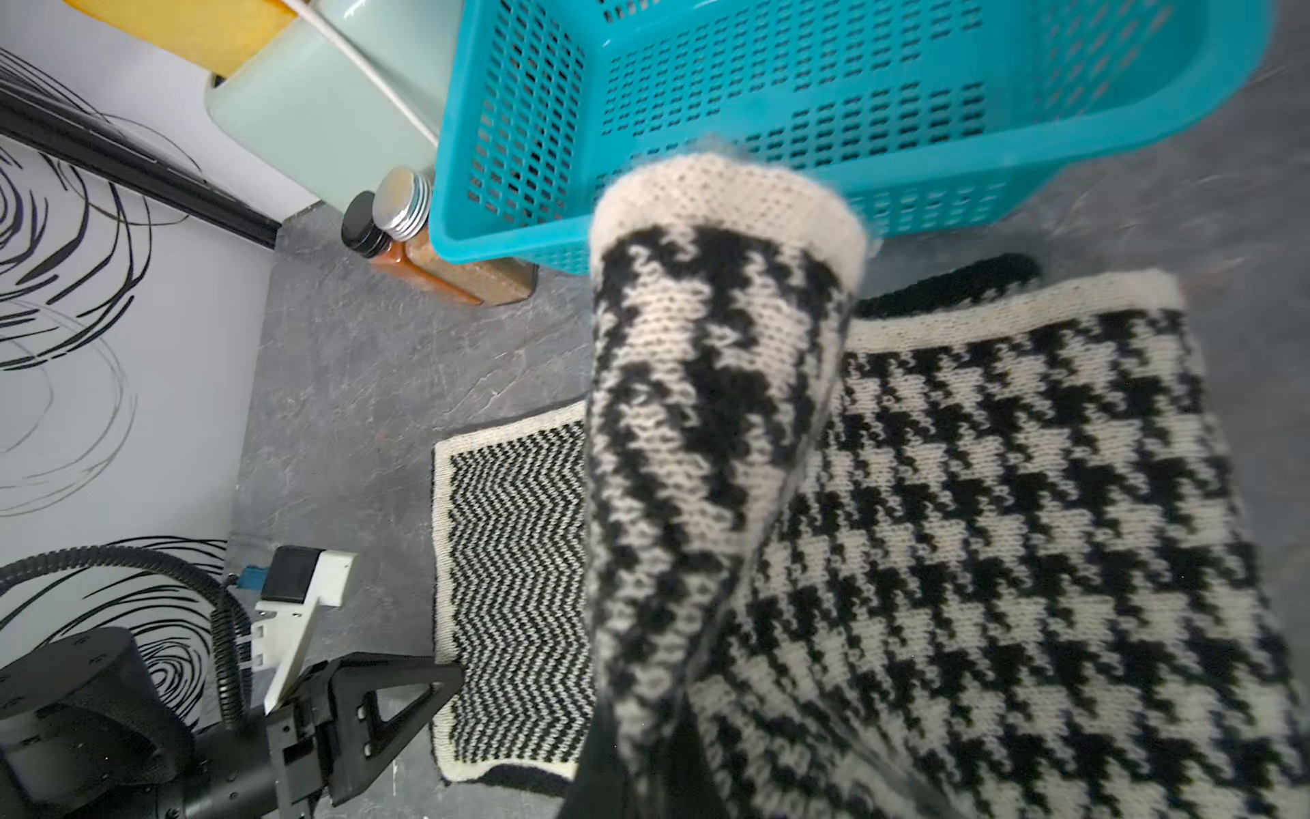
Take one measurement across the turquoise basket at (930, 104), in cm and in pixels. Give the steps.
True span ≈ 34.0 cm
Edge pixels: (442, 136), (1165, 136)
Apparent span = 1165 - 442 = 723 px
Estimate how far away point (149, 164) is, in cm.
55.2
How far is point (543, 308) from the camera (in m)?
0.375
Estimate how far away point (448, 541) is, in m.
0.373
